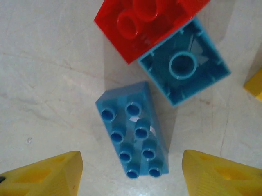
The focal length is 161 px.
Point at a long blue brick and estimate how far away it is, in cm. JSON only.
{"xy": [133, 134], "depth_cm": 10.2}
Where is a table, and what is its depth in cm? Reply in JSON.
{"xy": [49, 81], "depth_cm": 12.1}
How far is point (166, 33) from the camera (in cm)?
7.1
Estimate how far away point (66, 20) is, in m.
0.10
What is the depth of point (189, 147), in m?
0.12
